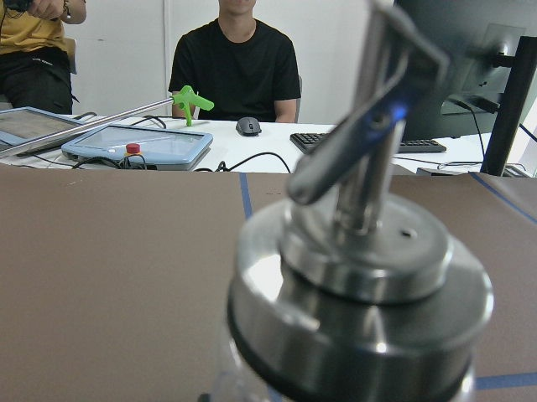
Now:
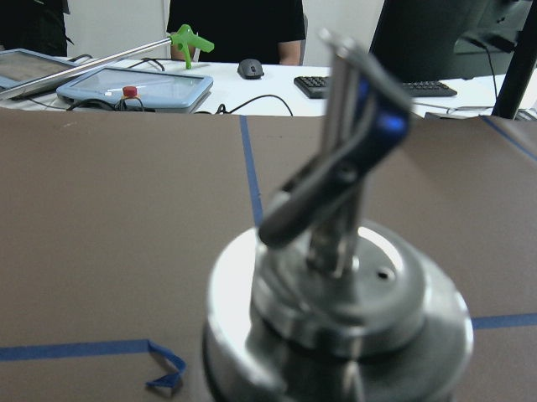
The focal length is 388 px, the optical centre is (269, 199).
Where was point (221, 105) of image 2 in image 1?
[222, 163]
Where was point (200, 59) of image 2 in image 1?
[199, 117]
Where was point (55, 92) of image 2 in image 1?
[60, 149]
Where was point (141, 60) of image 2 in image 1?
[143, 118]
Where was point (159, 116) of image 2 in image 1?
[161, 174]
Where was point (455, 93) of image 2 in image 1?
[444, 149]
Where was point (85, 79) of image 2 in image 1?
[89, 136]
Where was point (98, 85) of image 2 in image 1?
[102, 142]
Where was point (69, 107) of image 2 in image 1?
[75, 164]
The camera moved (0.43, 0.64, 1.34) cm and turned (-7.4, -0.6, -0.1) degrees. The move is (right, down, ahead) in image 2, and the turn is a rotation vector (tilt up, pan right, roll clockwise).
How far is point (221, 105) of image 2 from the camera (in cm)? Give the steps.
In image 1: (222, 163)
Lens distortion: small
Without the rotation = (222, 163) rotated by (7.4, 0.6, 0.1) degrees = (225, 112)
Parallax in y = 112 - 105 = 7 px, too small to triangulate
Depth by eye ≈ 63.8 cm
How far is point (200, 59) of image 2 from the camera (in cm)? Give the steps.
In image 1: (199, 117)
Lens distortion: small
Without the rotation = (199, 117) rotated by (7.4, 0.6, 0.1) degrees = (201, 63)
Parallax in y = 63 - 59 = 4 px, too small to triangulate
Depth by eye ≈ 139.6 cm
